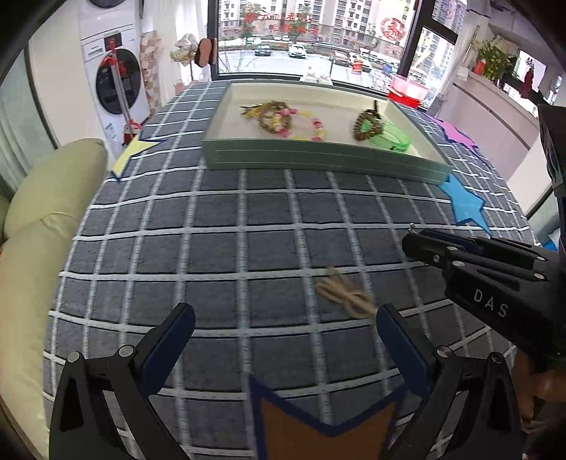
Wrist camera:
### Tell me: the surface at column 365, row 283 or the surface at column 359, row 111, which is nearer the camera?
surface at column 365, row 283

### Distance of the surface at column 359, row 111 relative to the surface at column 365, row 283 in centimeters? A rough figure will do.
31

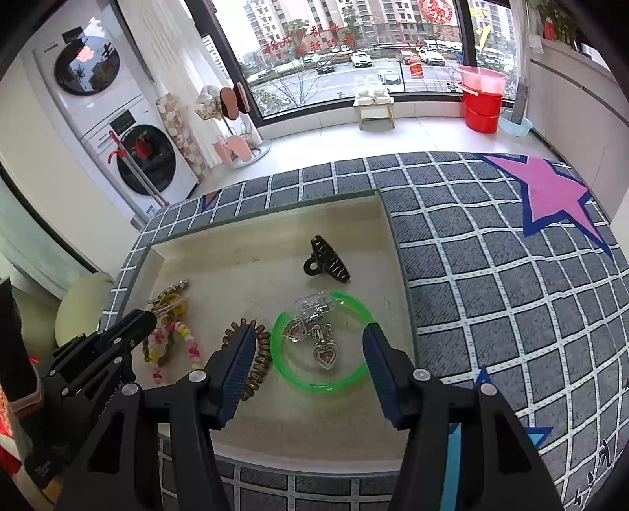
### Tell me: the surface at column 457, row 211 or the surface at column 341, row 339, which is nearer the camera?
surface at column 341, row 339

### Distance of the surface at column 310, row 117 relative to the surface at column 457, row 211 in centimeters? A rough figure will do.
177

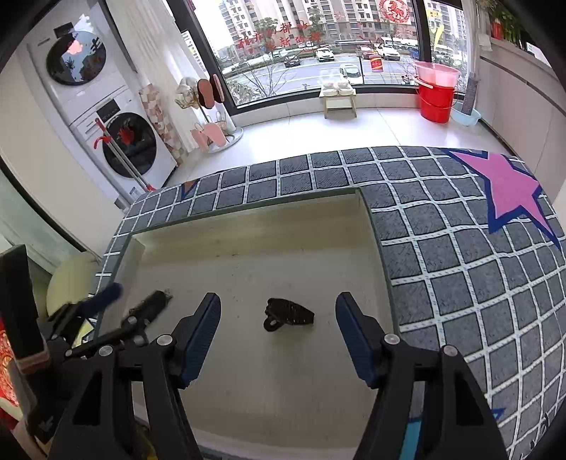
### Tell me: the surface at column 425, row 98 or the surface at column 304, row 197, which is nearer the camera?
surface at column 304, row 197

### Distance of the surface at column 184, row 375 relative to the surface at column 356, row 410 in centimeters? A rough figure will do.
12

